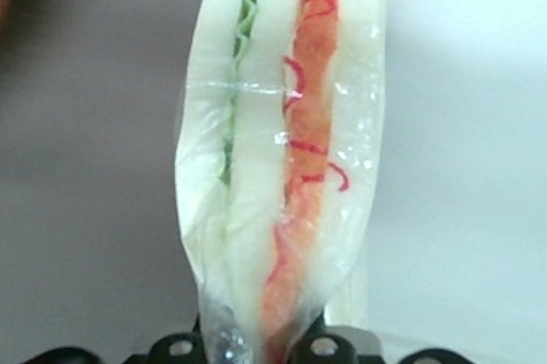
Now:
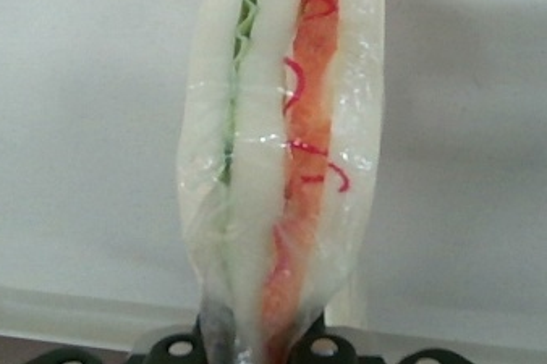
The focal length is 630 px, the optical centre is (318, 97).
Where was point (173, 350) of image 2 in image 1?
on the gripper
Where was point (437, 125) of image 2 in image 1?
out of view
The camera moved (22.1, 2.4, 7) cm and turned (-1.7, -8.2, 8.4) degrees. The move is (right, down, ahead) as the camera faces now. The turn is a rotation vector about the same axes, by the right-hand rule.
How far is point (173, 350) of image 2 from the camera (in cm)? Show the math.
In image 1: it moves with the camera, so can't triangulate
Estimated depth ≈ 11.6 cm
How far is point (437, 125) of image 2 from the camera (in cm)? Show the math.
In image 1: out of view, so can't triangulate
Estimated depth ≈ 24.6 cm
